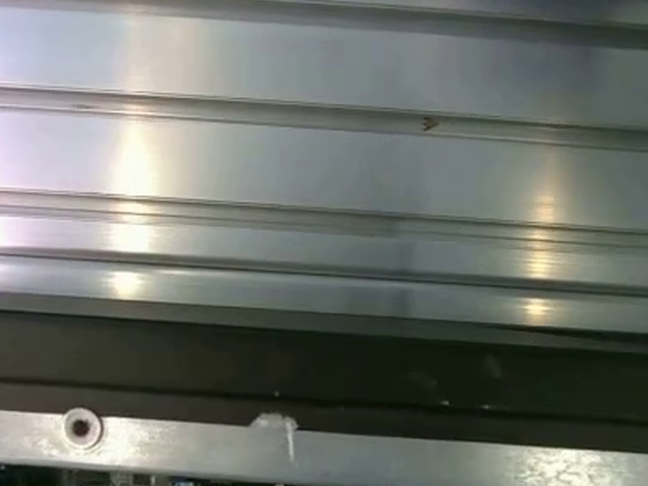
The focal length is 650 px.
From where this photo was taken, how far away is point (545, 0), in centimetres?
26.4
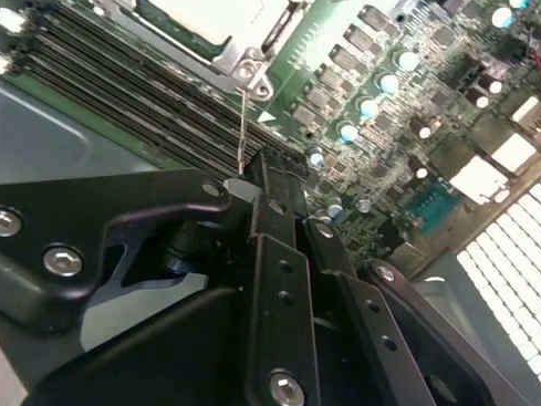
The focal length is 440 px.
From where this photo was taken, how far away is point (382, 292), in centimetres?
11.2
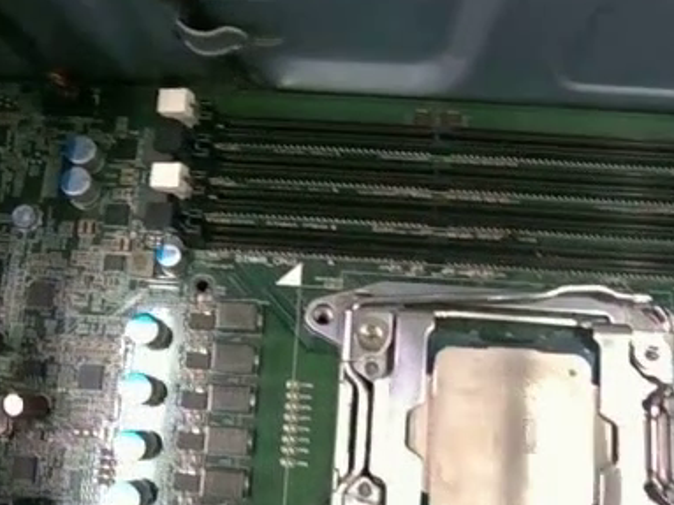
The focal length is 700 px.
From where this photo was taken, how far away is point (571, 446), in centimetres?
16.6
